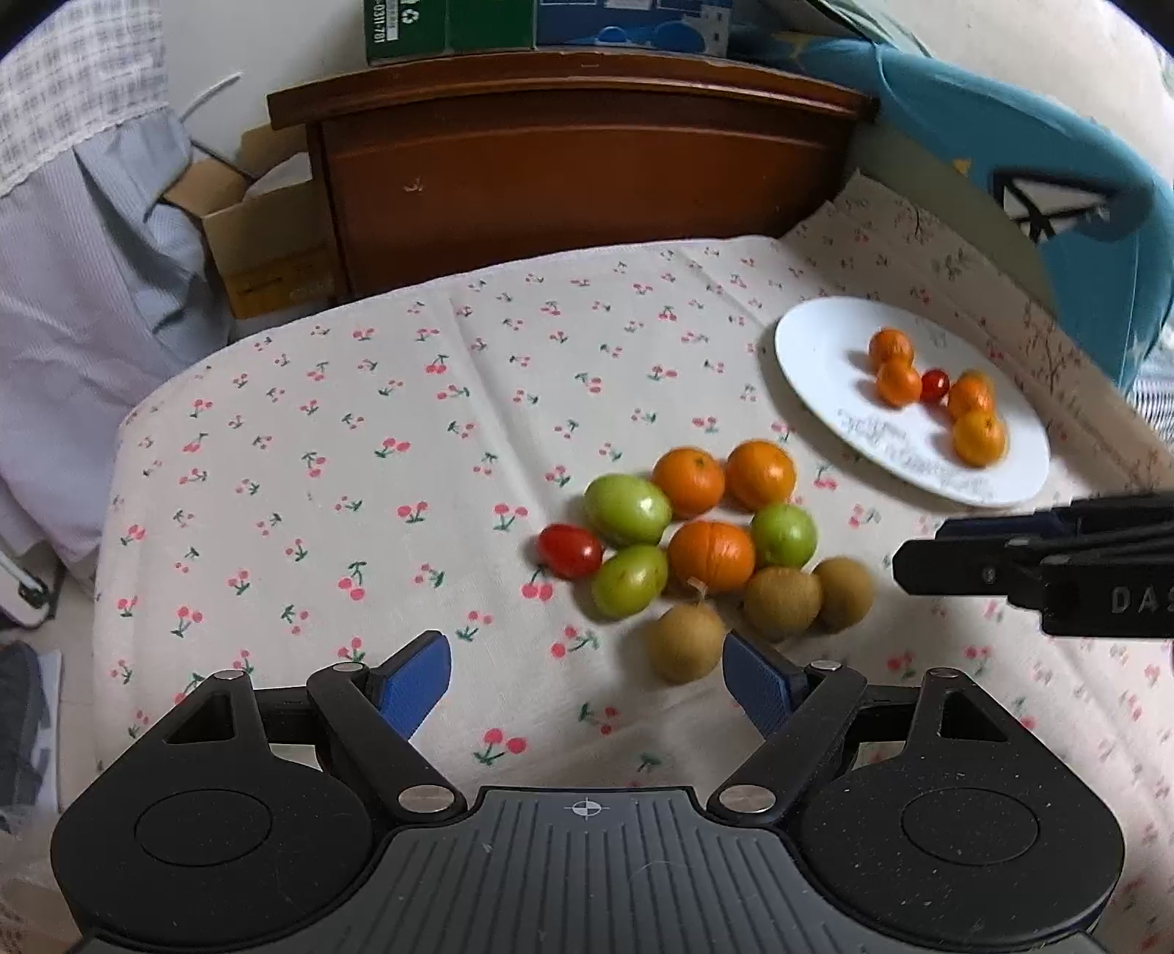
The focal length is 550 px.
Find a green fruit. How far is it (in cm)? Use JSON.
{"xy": [625, 508], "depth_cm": 21.3}
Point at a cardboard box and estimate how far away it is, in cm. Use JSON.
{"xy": [266, 243], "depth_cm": 42.3}
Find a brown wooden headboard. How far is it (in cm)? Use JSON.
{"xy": [454, 164], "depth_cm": 33.1}
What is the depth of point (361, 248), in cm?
35.7
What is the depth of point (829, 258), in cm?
41.5
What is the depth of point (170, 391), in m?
0.276
